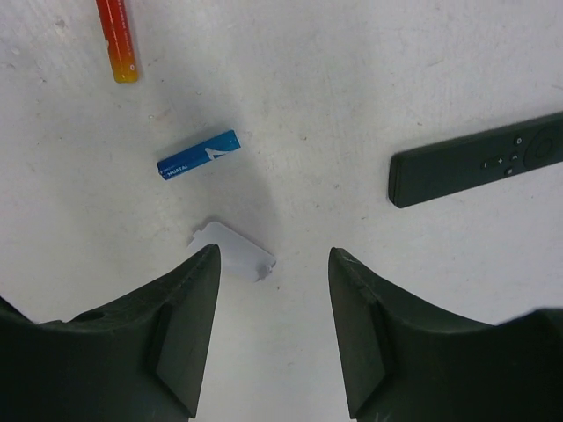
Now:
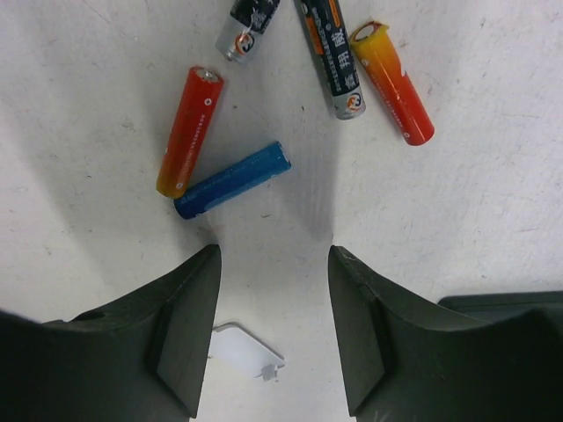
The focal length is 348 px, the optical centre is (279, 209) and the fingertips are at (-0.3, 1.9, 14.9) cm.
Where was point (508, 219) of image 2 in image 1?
[412, 54]
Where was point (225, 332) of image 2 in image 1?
[209, 228]
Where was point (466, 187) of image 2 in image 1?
[359, 27]
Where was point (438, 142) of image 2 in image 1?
out of view
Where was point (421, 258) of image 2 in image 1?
[353, 112]
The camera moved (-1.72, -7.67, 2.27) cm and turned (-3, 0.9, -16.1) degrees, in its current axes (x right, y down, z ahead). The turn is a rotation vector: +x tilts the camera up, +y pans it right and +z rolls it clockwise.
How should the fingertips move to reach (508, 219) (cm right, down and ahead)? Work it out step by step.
In image 1: (412, 54)
Lens distortion: small
Without the rotation = (412, 54) rotated by (3, -0.9, 16.1) degrees = (449, 76)
Parallax in y = 76 - 219 = -143 px
Pixels from centre = 76 - 209 = -133 px
Depth = (focal length * move down - pixels from centre * move ahead) / parallax = (348 * (-7.67) - (-133) * 2.27) / (-143) = (-2669.16 - (-301.91)) / (-143) = -2367.25 / (-143) = 16.6 cm
Right of the camera ~ 11.1 cm
Down from the camera ~ 0.5 cm
From the fingertips = (right, down, depth) - fingertips = (11.1, 0.5, 16.6) - (-0.3, 1.9, 14.9) = (11.4, -1.4, 1.7) cm
Is that point where the fingertips would close? no
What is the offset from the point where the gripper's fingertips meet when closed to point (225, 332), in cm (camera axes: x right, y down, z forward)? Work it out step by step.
In image 1: (209, 228)
Lens distortion: small
Without the rotation = (209, 228) rotated by (3, -0.9, 16.1) degrees = (203, 189)
Parallax in y = 189 - 332 = -143 px
Pixels from centre = 189 - 209 = -20 px
Depth = (focal length * move down - pixels from centre * move ahead) / parallax = (348 * (-7.67) - (-20) * 2.27) / (-143) = (-2669.16 - (-45.4)) / (-143) = -2623.76 / (-143) = 18.3 cm
Right of the camera = (x - centre x) * depth / focal length = (225 - 279) * 18.3 / 348 = -2.8 cm
Down from the camera = (y - centre y) * depth / focal length = (332 - 209) * 18.3 / 348 = 6.5 cm
From the fingertips = (right, down, depth) - fingertips = (-2.8, 6.5, 18.3) - (-0.3, 1.9, 14.9) = (-2.5, 4.6, 3.4) cm
Is that point where the fingertips would close? no
